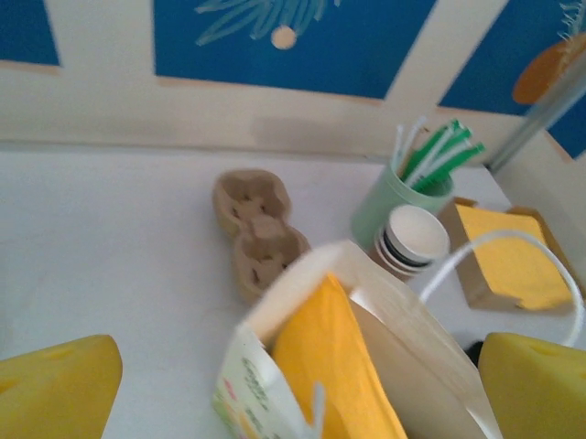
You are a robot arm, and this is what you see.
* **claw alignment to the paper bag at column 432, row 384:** 11.0 cm right; 17.5 cm down
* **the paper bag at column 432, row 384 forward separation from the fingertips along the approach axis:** 13.5 cm
